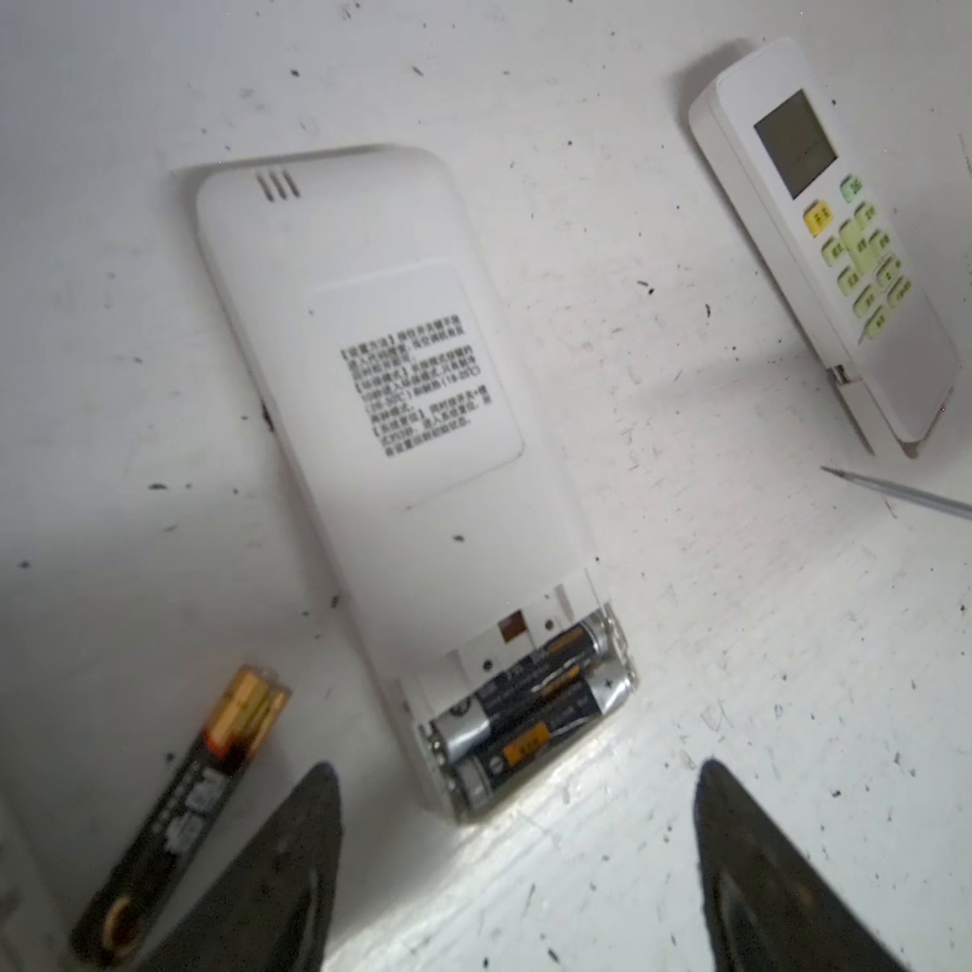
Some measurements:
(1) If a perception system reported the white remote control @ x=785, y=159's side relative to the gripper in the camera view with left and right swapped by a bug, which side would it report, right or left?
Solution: left
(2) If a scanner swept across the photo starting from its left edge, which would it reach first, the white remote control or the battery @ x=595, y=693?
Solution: the battery
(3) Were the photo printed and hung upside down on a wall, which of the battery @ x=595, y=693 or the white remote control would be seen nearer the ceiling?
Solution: the battery
